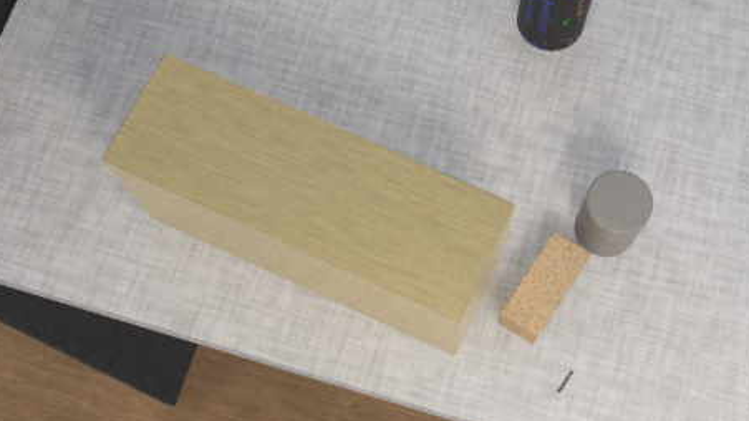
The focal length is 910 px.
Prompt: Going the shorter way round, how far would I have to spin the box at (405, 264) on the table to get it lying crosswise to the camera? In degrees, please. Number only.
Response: 26

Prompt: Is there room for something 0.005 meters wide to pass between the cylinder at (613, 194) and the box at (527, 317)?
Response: Yes

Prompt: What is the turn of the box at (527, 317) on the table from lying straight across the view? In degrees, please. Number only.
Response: 55

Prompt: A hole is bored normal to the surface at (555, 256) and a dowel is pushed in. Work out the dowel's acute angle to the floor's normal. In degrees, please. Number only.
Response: 0

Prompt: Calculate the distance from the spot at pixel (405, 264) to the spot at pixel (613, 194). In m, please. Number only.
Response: 0.164

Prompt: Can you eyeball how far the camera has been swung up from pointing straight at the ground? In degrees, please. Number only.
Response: 20

